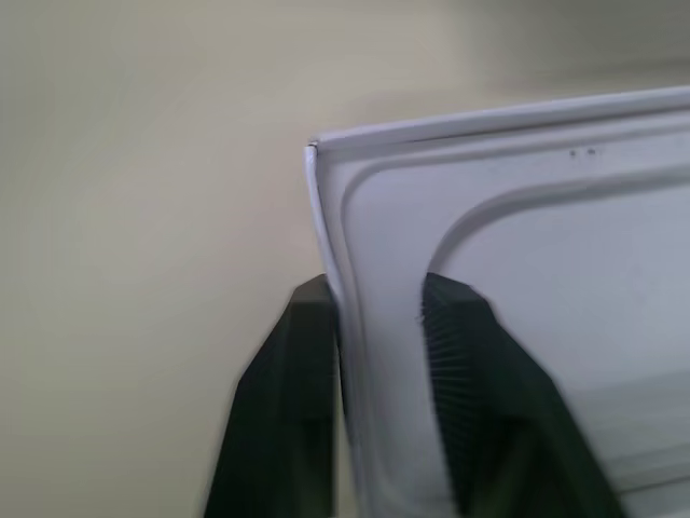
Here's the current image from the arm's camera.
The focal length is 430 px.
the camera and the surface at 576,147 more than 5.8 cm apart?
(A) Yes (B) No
(A) Yes
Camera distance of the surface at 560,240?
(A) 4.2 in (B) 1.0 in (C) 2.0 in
(A) 4.2 in
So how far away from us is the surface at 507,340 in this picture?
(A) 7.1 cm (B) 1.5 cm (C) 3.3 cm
(A) 7.1 cm
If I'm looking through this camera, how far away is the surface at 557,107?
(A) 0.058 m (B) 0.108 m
(B) 0.108 m
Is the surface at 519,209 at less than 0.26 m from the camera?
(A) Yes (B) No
(A) Yes
